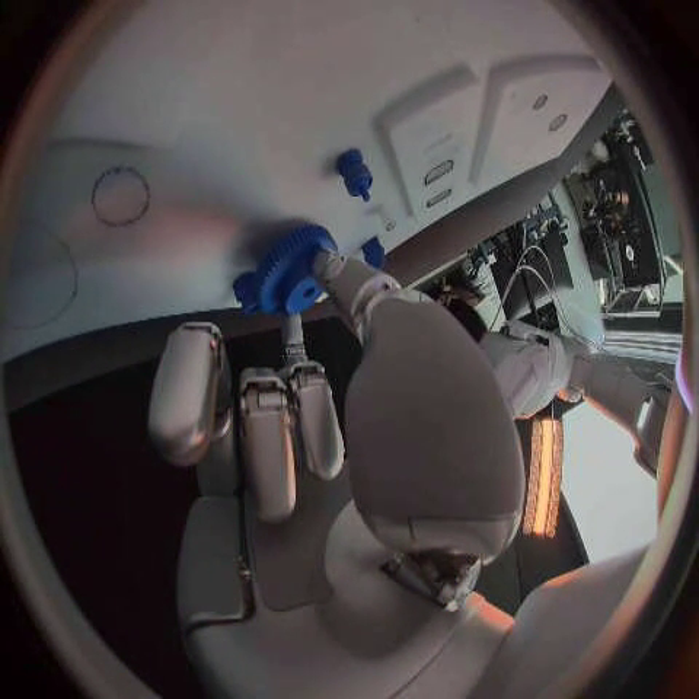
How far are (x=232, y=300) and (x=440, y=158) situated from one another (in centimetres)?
17.7

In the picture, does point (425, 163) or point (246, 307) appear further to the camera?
point (246, 307)

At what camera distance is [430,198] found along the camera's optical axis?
0.136 m

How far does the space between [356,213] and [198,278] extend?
0.371 feet

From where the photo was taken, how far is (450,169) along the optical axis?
107 mm

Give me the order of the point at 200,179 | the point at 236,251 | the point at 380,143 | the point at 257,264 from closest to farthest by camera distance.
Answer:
the point at 200,179 < the point at 380,143 < the point at 236,251 < the point at 257,264

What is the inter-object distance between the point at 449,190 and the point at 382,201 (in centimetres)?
6.5

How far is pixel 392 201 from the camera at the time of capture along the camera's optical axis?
13.3 cm

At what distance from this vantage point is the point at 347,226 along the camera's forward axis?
0.463 ft

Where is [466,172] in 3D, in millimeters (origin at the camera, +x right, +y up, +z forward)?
(100, 115, 116)

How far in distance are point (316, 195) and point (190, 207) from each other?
6.5 centimetres

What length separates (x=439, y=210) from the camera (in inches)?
6.63

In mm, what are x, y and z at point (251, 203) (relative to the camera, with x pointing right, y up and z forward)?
(-44, 55, 78)

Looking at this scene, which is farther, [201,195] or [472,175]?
[472,175]

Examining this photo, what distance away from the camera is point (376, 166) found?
9.3cm

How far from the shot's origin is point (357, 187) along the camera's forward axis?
83mm

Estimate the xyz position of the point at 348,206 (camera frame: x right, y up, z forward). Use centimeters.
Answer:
(0.3, 7.6, 11.9)

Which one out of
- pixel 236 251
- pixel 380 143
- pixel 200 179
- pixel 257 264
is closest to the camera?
pixel 200 179

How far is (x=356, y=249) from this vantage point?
0.616 ft

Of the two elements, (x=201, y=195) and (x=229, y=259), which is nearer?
(x=201, y=195)

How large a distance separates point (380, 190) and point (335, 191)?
0.035 meters

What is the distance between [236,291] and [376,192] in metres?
0.113

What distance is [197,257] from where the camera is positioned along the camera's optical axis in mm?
85
